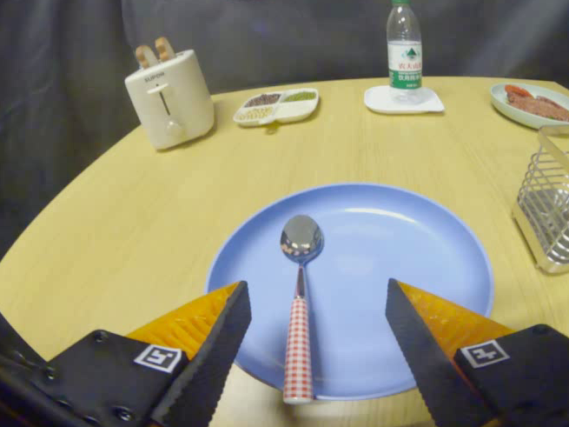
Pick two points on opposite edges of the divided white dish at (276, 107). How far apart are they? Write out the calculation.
Actual size ~ 16.6 cm
Edge pixels: (234, 113), (319, 101)
Apparent size = sqrt((319 - 234)**2 + (113 - 101)**2) = 86 px
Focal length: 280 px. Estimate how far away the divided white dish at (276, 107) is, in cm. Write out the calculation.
Distance = focal length * actual size / apparent size = 280 * 16.6 / 86 = 54.0 cm
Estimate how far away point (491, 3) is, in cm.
53.9
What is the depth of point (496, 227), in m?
0.23
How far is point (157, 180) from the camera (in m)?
0.39
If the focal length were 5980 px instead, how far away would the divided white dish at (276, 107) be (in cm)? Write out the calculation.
Distance = focal length * actual size / apparent size = 5980 * 16.6 / 86 = 1154.3 cm
